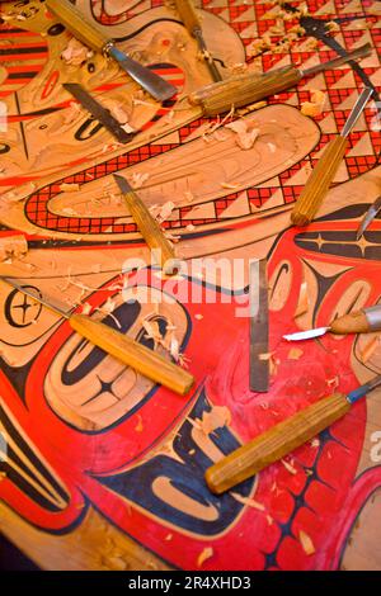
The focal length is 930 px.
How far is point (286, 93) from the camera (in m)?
1.090
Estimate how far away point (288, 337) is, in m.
0.923
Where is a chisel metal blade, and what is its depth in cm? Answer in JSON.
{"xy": [259, 327], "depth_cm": 93.4}
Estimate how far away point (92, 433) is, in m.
0.885
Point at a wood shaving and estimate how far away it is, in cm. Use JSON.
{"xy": [248, 501], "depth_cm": 85.0}
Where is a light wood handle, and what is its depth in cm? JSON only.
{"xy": [276, 443], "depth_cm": 84.5}
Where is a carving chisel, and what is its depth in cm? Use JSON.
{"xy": [260, 84], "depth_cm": 106.4}
